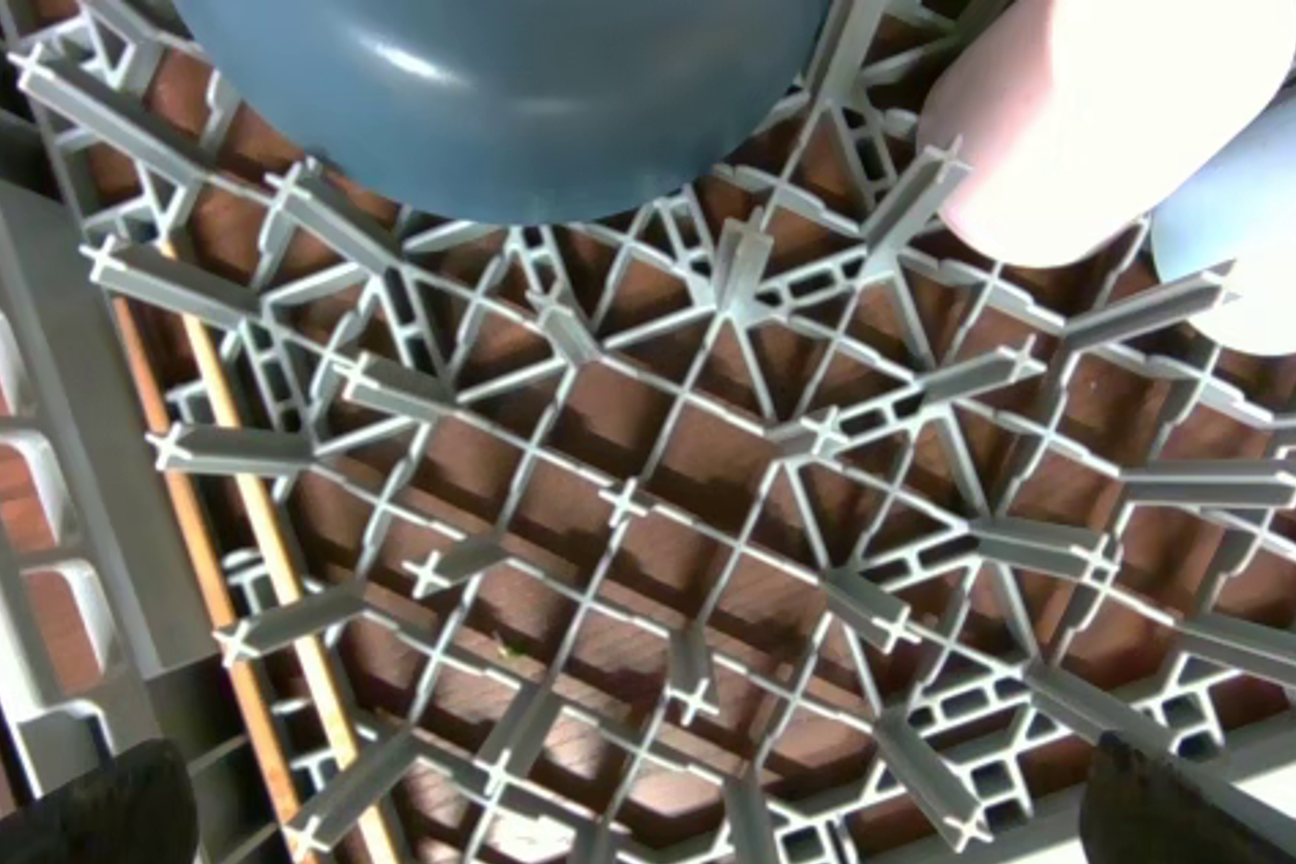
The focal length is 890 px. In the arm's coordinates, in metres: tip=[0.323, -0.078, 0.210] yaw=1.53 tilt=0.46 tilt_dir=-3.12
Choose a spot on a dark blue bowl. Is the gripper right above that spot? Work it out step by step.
Dark blue bowl: at (509, 110)
Spot straight below the gripper: (666, 605)
Error right in the picture: about -0.039 m
Error up in the picture: about 0.134 m
Picture right, in the arm's axes = (cos(yaw), sin(yaw)) = (cos(1.53), sin(1.53)) = (0.041, 0.999)
Picture up, in the arm's axes = (-sin(yaw), cos(yaw)) = (-0.999, 0.041)
Move = error right * picture right + error up * picture up = -0.039 * (0.041, 0.999) + 0.134 * (-0.999, 0.041) = (-0.135, -0.033) m
New position = tip + move = (0.323, -0.078) + (-0.135, -0.033) = (0.188, -0.111) m
Length of the move = sqrt((-0.135)^2 + (-0.033)^2) = 0.139 m
Lined up (within 0.02 m)? 0.139 >= 0.02, so no
